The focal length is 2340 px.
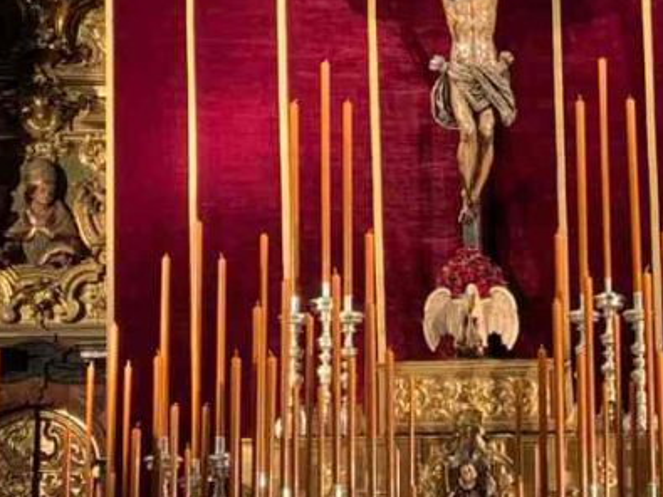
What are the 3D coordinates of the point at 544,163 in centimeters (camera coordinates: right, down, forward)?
(128, -51, 1405)

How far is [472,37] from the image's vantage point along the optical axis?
1366 centimetres

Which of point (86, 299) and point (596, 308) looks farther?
point (86, 299)

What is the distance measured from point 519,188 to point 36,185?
9.99 feet

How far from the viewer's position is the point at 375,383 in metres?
10.7

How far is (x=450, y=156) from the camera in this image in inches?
550

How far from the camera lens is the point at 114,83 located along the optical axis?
1391cm

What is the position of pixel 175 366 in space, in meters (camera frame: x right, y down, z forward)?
(-0.89, 0.68, 13.51)

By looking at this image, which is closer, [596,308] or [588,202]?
[596,308]

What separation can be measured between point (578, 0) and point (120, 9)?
276 centimetres

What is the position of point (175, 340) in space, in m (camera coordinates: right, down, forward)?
(-0.90, 0.53, 13.57)

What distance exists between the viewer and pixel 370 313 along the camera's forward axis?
457 inches

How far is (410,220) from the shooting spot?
13.9 m

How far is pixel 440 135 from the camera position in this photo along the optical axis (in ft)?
46.0

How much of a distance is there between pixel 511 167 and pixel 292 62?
145cm

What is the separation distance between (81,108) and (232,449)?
465cm

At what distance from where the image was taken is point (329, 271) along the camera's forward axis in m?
13.1

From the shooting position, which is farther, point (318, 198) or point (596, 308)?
point (318, 198)

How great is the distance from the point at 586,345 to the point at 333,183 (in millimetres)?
3590

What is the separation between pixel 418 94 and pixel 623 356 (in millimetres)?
2013

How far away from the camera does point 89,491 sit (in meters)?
11.2
